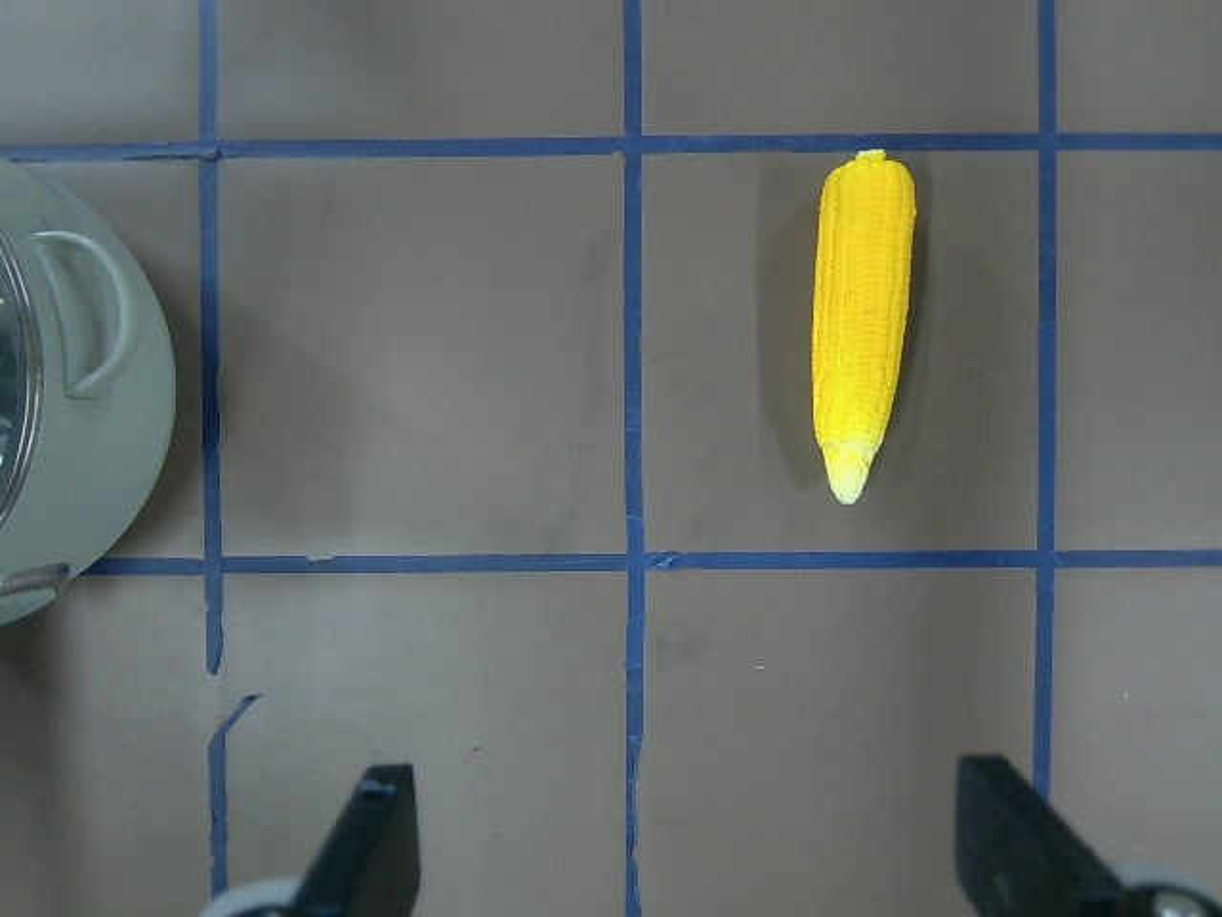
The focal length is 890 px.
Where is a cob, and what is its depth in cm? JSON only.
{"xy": [867, 209], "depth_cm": 45.9}
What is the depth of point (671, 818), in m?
0.521
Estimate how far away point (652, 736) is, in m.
0.519
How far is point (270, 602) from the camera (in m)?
0.516
